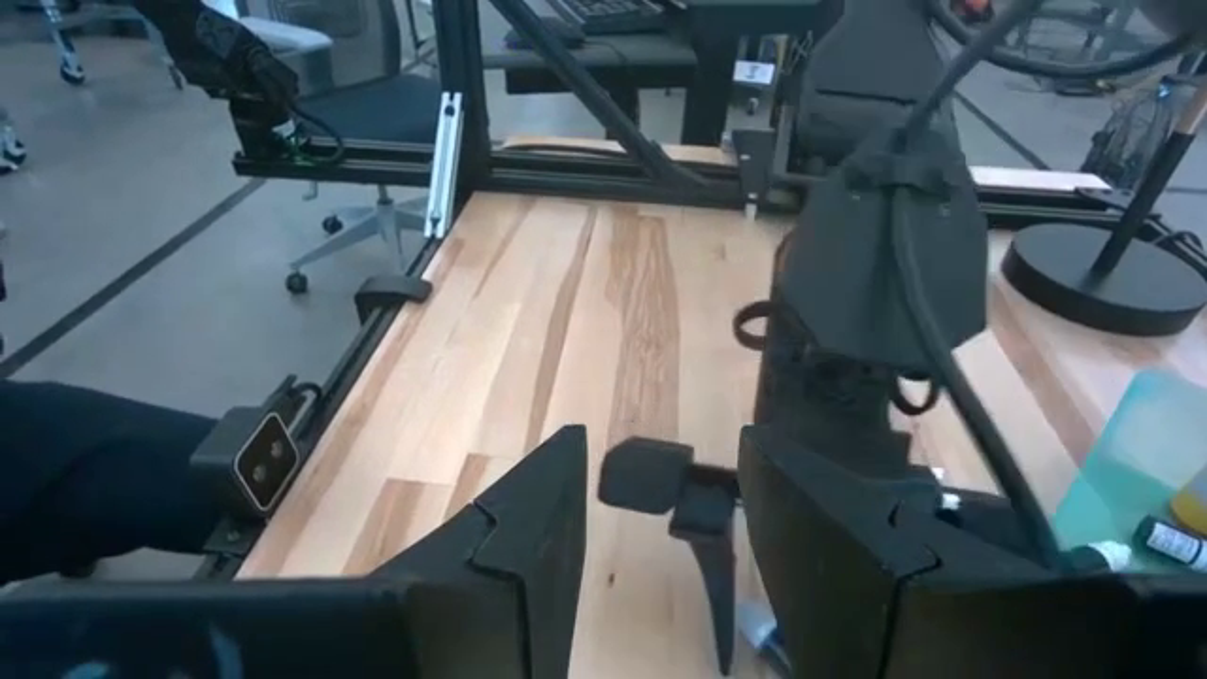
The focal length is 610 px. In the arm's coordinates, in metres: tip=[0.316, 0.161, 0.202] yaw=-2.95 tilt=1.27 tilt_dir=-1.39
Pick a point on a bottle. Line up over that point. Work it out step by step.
Bottle: pixel (1158, 536)
Where the gripper would land: below the picture
Error right in the picture ≈ 0.309 m
Error up in the picture ≈ 0.128 m
Picture right, in the arm's axes = (cos(yaw), sin(yaw)) = (cos(-2.95), sin(-2.95)) = (-0.982, -0.190)
Picture up, in the arm's axes = (-sin(yaw), cos(yaw)) = (0.190, -0.982)
Move = error right * picture right + error up * picture up = 0.309 * (-0.982, -0.190) + 0.128 * (0.190, -0.982) = (-0.279, -0.184) m
Target = tip + move = (0.316, 0.161) + (-0.279, -0.184) = (0.037, -0.023) m
Distance to move = sqrt((-0.279)^2 + (-0.184)^2) = 0.334 m
Lined up before moving (within 0.02 m)? 0.334 >= 0.02, so no
